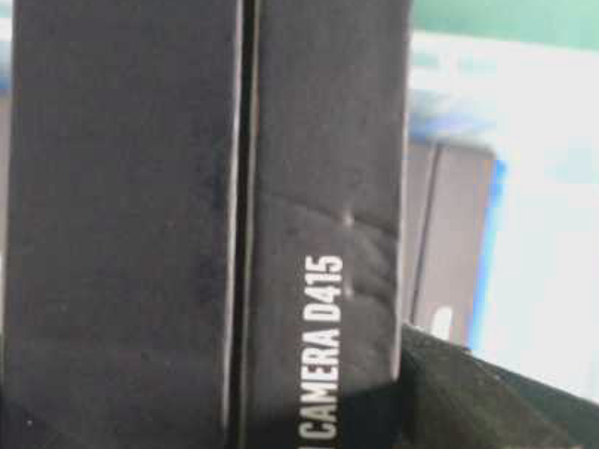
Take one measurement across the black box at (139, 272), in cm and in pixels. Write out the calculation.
Physical size ≈ 2.5 cm
Endpoints: (6, 268), (233, 276)
Size in pixels = √((233 − 6)² + (276 − 268)²) = 227 px
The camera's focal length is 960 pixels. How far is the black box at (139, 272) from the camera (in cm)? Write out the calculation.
Depth = focal length × physical size / size in pixels = 960 × 2.5 / 227 = 10.6 cm
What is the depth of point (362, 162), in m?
0.105
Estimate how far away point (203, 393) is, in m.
0.104
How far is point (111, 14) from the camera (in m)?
0.101
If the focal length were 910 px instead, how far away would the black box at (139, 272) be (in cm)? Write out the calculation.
Depth = focal length × physical size / size in pixels = 910 × 2.5 / 227 = 10.0 cm
